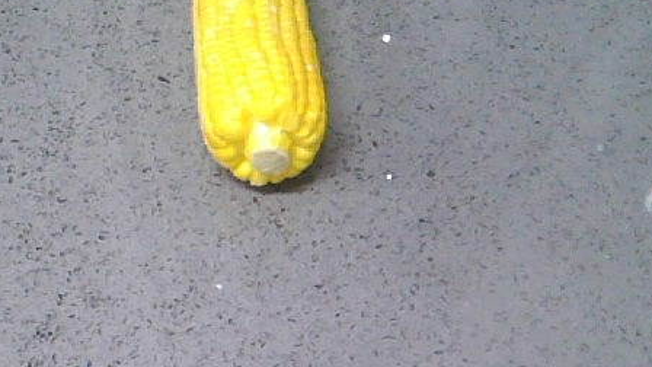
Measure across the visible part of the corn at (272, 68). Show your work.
Real span ~ 4.8 cm
Opposite edges: (196, 74), (319, 66)
Span in the image = sqrt((319 - 196)**2 + (74 - 66)**2) = 123 px
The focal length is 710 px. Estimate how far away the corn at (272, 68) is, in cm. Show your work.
Distance from the camera = focal length * real span / span in the image = 710 * 4.8 / 123 = 27.7 cm
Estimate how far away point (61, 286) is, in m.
0.274
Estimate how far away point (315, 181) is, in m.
0.299
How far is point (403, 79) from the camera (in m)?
0.327
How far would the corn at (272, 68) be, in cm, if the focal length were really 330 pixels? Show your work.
Distance from the camera = focal length * real span / span in the image = 330 * 4.8 / 123 = 12.9 cm
